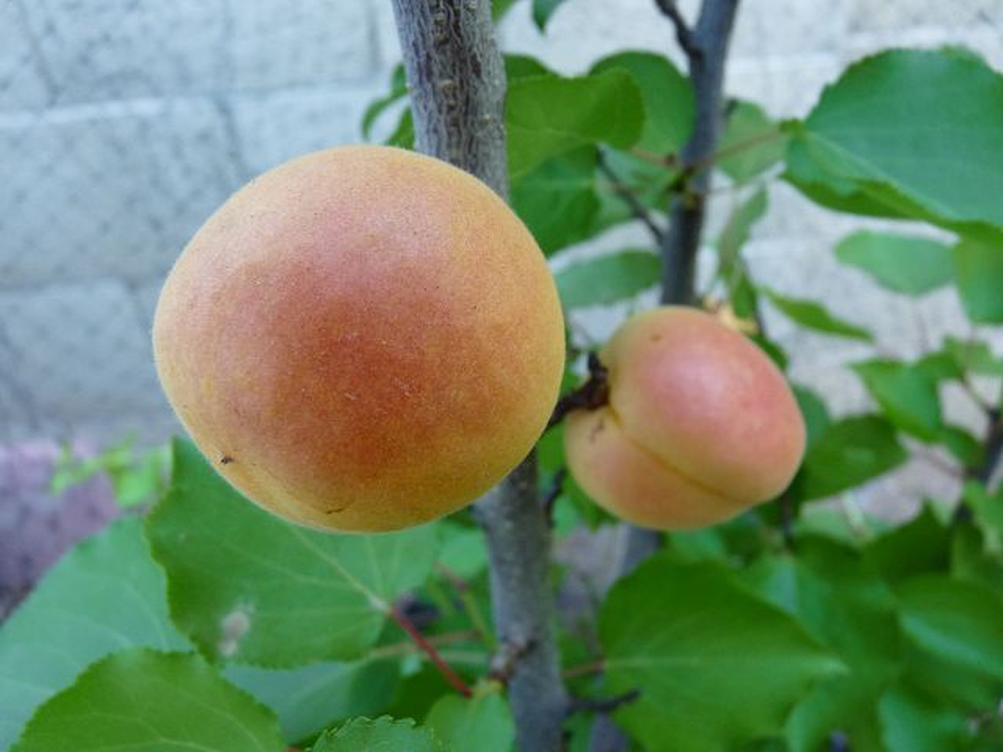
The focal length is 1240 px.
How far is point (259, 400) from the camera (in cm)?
14.4
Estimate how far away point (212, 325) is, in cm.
14.5
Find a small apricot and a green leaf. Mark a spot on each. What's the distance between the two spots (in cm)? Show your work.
Small apricot: pixel (361, 340), depth ≈ 14.2 cm
Green leaf: pixel (273, 575), depth ≈ 20.8 cm
Difference in the image plane ≈ 4.4 cm
Depth difference = 20.8 − 14.2 = 6.6 cm
Straight-line distance = √(difference in the image plane² + depth difference²) = √(4.4² + 6.6²) = 7.9 cm
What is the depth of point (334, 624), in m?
0.21
